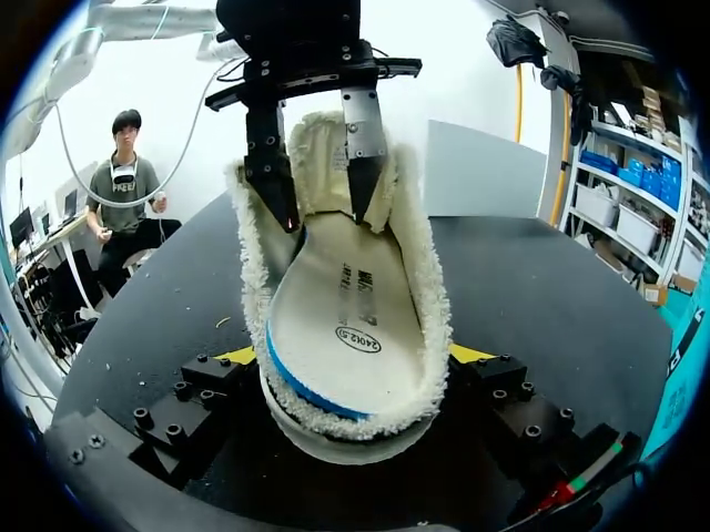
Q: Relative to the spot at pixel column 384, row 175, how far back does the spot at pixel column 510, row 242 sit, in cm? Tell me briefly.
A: 14.0 cm more distance.
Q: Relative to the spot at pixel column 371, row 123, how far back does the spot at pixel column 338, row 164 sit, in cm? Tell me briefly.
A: 5.4 cm more distance.
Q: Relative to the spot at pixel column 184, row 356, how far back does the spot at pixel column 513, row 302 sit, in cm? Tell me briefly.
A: 5.3 cm more distance.
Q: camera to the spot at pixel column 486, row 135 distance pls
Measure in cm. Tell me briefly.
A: Around 27.4 cm.
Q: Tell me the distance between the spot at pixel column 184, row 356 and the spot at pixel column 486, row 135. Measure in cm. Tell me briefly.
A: Around 42.3 cm.
